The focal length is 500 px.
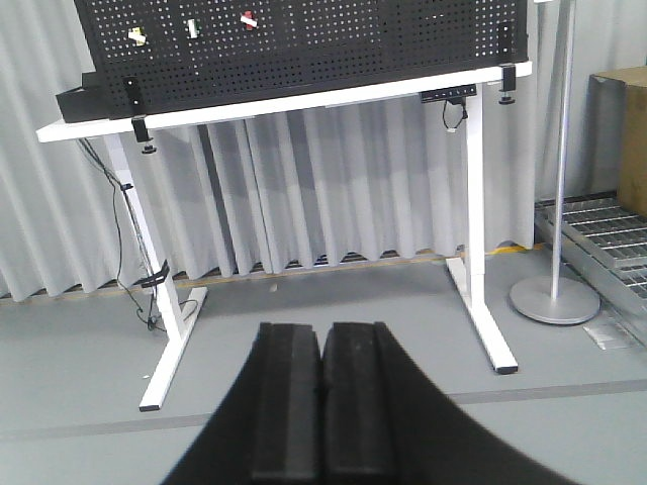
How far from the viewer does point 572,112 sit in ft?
6.620

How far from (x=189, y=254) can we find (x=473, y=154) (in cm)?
123.6

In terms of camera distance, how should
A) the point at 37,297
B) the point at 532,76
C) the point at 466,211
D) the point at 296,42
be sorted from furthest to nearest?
1. the point at 37,297
2. the point at 532,76
3. the point at 466,211
4. the point at 296,42

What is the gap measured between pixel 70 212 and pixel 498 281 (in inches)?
68.16

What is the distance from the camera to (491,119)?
190.8cm

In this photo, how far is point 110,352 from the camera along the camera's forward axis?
1793mm

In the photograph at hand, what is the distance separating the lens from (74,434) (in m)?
1.444

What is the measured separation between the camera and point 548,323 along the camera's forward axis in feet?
5.346

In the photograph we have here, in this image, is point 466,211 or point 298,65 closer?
point 298,65

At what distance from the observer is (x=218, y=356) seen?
1693 mm

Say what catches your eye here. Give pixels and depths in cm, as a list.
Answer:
- red switch [249,20]: 110.6 cm
- yellow switch [135,35]: 112.5 cm

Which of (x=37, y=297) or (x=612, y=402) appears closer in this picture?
(x=612, y=402)

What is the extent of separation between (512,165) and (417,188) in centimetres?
38.0

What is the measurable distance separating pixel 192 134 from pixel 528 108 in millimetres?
1255

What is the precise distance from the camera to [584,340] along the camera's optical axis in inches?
60.81

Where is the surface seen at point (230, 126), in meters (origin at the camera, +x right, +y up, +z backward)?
(-0.348, 0.375, -1.888)

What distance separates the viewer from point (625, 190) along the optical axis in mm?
1873

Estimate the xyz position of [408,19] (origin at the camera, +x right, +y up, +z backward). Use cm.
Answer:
(19.0, 46.0, -112.0)
